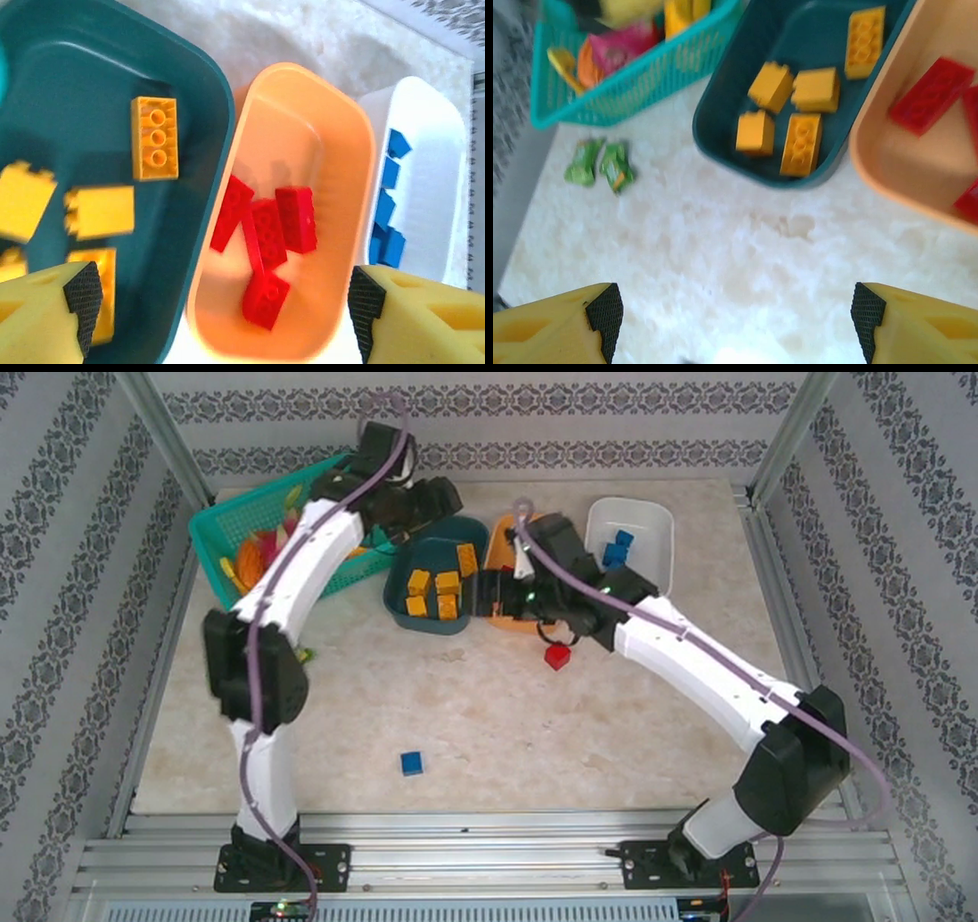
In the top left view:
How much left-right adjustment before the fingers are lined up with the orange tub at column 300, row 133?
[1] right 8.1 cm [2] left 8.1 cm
1

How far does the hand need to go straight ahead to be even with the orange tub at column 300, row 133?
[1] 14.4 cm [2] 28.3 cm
2

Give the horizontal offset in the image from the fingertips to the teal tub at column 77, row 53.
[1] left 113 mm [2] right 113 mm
1

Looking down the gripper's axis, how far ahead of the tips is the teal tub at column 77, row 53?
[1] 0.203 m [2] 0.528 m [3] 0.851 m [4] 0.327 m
1

